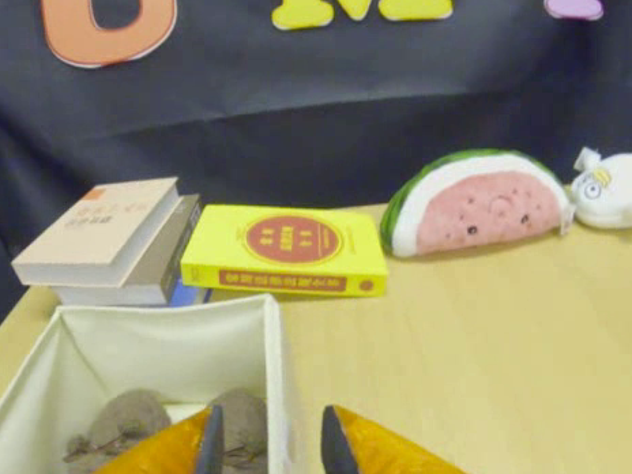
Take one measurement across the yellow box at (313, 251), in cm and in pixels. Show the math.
Physical span ≈ 26.5 cm
Edges: (186, 244), (383, 256)
Apparent span = √((383 − 186)² + (256 − 244)²) = 197 px
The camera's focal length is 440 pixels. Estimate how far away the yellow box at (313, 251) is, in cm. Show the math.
Depth = focal length × physical span / apparent span = 440 × 26.5 / 197 = 59.2 cm
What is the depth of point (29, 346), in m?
0.499
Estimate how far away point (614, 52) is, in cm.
73.3
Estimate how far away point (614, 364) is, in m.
0.353
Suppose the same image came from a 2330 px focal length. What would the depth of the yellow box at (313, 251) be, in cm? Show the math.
Depth = focal length × physical span / apparent span = 2330 × 26.5 / 197 = 313.4 cm
